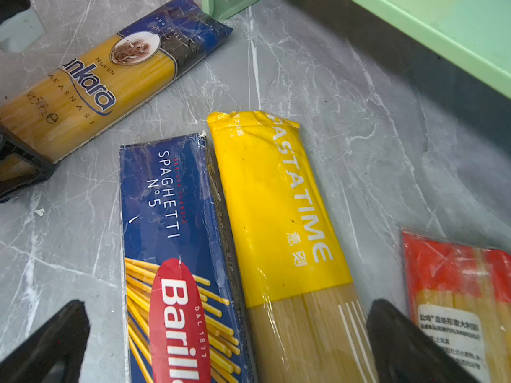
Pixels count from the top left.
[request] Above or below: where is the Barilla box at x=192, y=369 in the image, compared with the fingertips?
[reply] below
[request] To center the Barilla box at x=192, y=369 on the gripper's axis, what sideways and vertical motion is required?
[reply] 2.0 centimetres left, 8.3 centimetres down
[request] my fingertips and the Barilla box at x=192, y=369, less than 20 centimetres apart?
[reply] yep
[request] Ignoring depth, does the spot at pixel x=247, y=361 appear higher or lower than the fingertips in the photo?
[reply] lower
